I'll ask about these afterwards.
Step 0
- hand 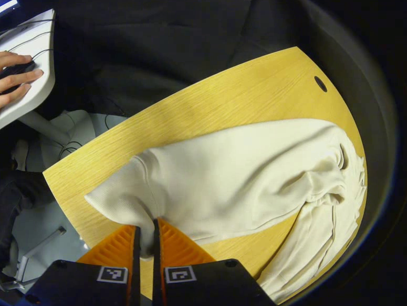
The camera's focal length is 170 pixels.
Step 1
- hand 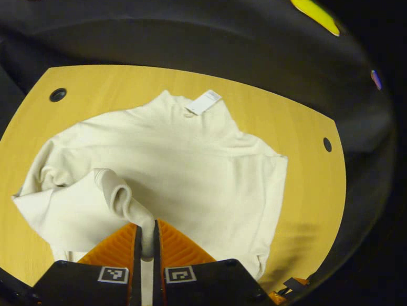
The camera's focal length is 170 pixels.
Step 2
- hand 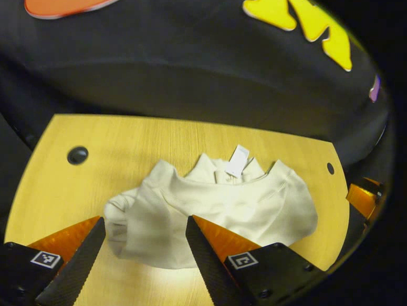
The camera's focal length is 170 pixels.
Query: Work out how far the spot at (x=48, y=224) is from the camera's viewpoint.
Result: 18.9 centimeters
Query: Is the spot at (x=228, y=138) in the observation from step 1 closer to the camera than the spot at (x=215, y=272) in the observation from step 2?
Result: No
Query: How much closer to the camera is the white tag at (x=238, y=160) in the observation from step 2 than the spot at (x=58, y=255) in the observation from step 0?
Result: 16.9 centimeters
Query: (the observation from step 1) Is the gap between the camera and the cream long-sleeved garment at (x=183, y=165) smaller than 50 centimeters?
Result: Yes
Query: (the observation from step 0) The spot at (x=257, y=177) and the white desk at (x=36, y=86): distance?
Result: 31.2 centimeters
